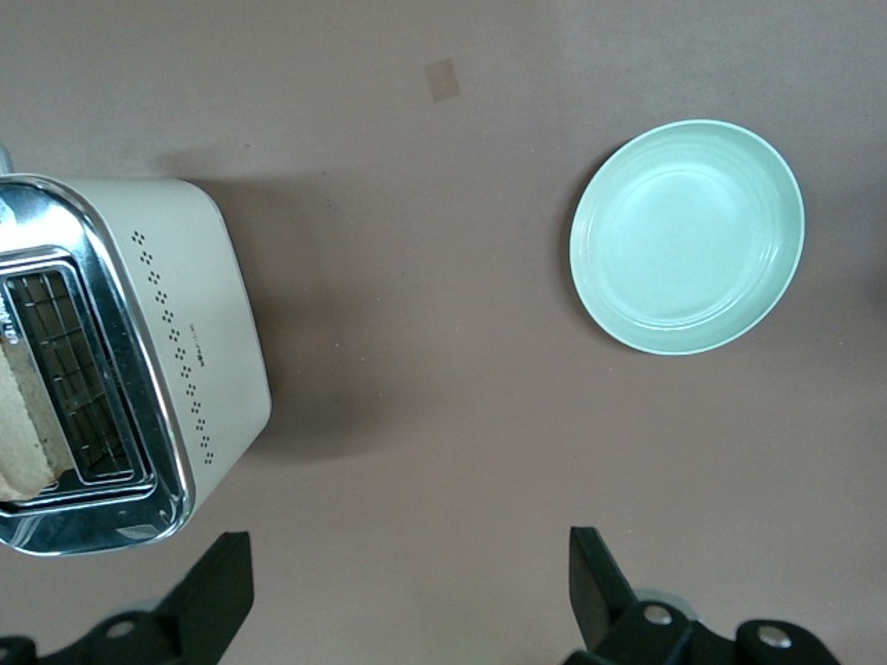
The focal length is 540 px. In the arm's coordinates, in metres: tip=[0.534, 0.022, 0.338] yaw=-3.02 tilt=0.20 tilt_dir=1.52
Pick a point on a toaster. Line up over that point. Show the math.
Toaster: pixel (180, 374)
Where the gripper would land: (449, 299)
Error right in the image ~ -0.175 m
Error up in the image ~ -0.014 m
Image right, in the arm's axes = (cos(yaw), sin(yaw)) = (cos(-3.02), sin(-3.02)) = (-0.993, -0.121)
Image up, in the arm's axes = (-sin(yaw), cos(yaw)) = (0.121, -0.993)
Move = error right * image right + error up * image up = -0.175 * (-0.993, -0.121) + (-0.014) * (0.121, -0.993) = (0.172, 0.035) m
Target = tip + move = (0.534, 0.022) + (0.172, 0.035) = (0.706, 0.057) m
Distance to move = sqrt(0.172**2 + 0.035**2) = 0.176 m
Already lined up (within 0.02 m)? 0.176 >= 0.02, so no
